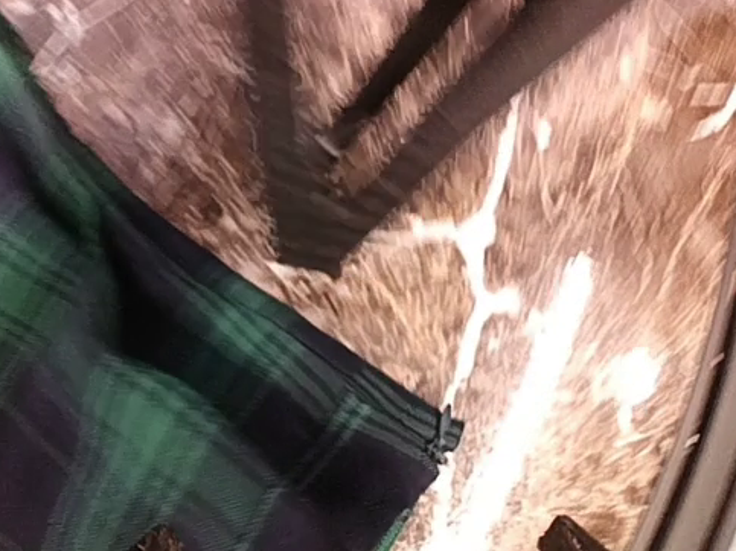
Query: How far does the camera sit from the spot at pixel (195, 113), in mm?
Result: The image puts the spot at pixel (195, 113) at a depth of 203 mm.
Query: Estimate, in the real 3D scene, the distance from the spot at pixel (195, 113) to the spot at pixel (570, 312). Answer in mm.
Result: In the real scene, the spot at pixel (195, 113) and the spot at pixel (570, 312) are separated by 172 mm, point to point.
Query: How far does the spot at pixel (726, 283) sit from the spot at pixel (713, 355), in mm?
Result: Between the spot at pixel (713, 355) and the spot at pixel (726, 283), the distance is 33 mm.
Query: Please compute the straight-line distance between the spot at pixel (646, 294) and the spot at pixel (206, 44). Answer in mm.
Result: Taking depth into account, the spot at pixel (646, 294) and the spot at pixel (206, 44) are 218 mm apart.
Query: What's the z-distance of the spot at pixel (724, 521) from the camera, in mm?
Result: The camera depth at the spot at pixel (724, 521) is 176 mm.
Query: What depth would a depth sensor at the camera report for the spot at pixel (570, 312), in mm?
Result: From the look of it, the spot at pixel (570, 312) is 193 mm from the camera.
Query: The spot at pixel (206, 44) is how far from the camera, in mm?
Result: From the look of it, the spot at pixel (206, 44) is 211 mm from the camera.
